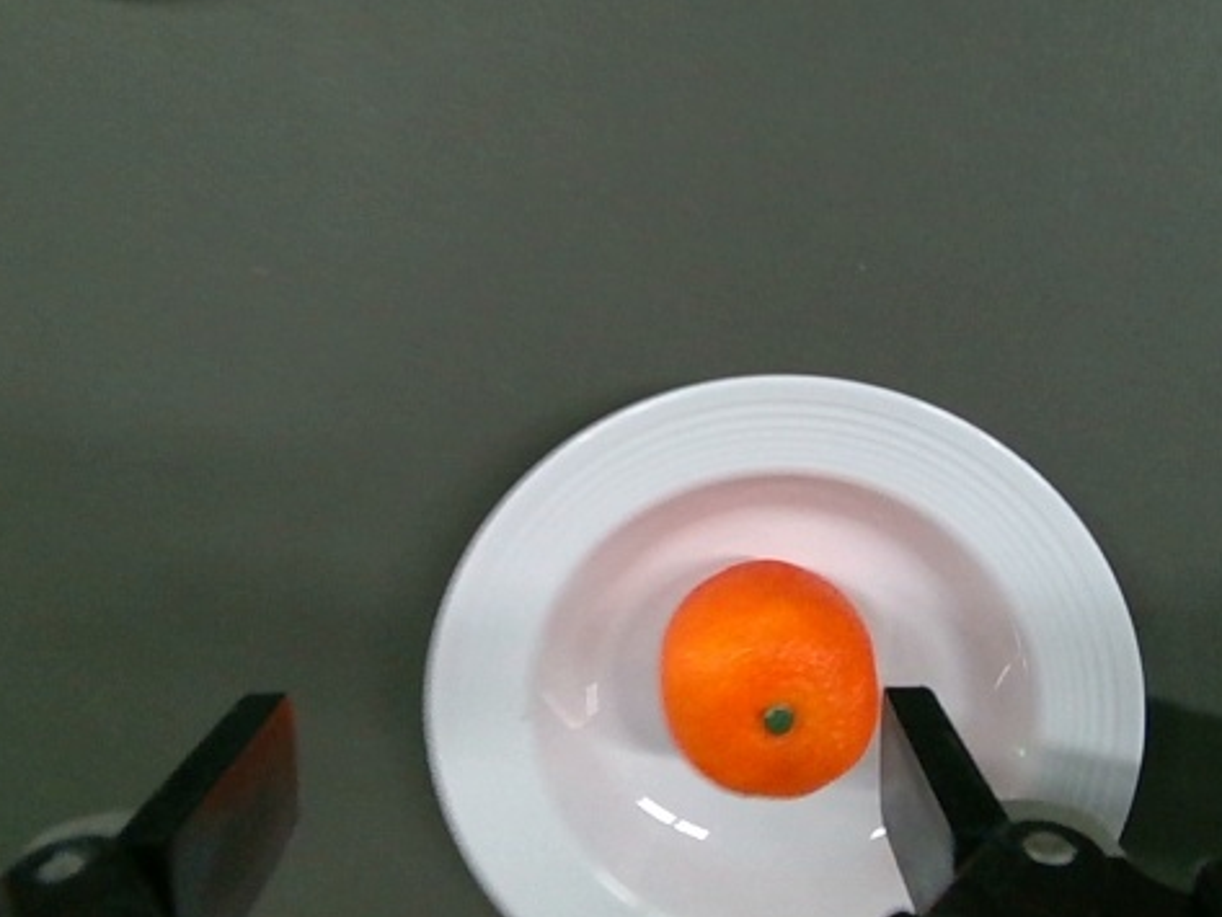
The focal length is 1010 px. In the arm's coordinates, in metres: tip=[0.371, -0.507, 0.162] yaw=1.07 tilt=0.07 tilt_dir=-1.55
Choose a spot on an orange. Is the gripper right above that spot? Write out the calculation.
Orange: pixel (771, 678)
Going straight down, the gripper lands at: (652, 520)
Error right in the picture: about 0.034 m
Error up in the picture: about -0.034 m
Picture right, in the arm's axes = (cos(yaw), sin(yaw)) = (cos(1.07), sin(1.07)) = (0.480, 0.877)
Picture up, in the arm's axes = (-sin(yaw), cos(yaw)) = (-0.877, 0.480)
Move = error right * picture right + error up * picture up = 0.034 * (0.480, 0.877) + (-0.034) * (-0.877, 0.480) = (0.046, 0.013) m
New position = tip + move = (0.371, -0.507) + (0.046, 0.013) = (0.417, -0.494) m
Length of the move = sqrt(0.046^2 + 0.013^2) = 0.048 m
Lined up (within 0.02 m)? 0.048 >= 0.02, so no
